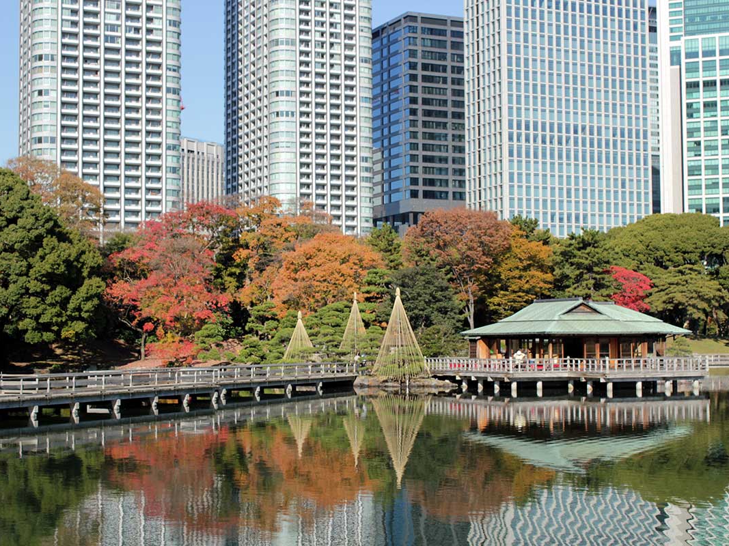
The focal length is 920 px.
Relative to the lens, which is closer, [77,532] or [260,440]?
[77,532]

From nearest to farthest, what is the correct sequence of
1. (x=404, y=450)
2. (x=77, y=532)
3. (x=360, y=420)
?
1. (x=77, y=532)
2. (x=404, y=450)
3. (x=360, y=420)

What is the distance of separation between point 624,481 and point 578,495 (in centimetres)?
277

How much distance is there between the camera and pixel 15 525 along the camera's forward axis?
81.0ft

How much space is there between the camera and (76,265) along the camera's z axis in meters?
64.4

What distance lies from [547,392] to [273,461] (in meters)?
29.1

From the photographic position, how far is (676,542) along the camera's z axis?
2302cm

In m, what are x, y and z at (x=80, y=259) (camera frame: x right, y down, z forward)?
(-20.41, -0.96, 65.87)

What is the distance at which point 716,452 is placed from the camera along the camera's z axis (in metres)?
35.4

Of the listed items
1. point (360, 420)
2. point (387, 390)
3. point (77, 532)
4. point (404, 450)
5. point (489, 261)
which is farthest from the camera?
point (489, 261)

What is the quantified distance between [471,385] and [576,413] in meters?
16.3

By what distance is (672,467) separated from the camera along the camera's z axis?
32285 mm

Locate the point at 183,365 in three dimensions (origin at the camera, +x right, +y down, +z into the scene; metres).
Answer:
(-12.97, 6.63, 65.56)

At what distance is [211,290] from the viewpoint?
71433 millimetres

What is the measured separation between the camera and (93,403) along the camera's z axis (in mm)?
50245

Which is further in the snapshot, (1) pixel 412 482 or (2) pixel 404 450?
(2) pixel 404 450

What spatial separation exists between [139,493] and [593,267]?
5548cm

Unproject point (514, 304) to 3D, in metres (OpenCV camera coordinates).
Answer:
(12.74, 2.64, 77.57)

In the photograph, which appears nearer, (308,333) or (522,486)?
(522,486)

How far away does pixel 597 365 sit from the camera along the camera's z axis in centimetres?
5651

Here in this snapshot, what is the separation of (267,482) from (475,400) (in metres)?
26.4

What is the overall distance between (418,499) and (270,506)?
4.46 m

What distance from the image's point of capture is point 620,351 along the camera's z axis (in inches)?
2360
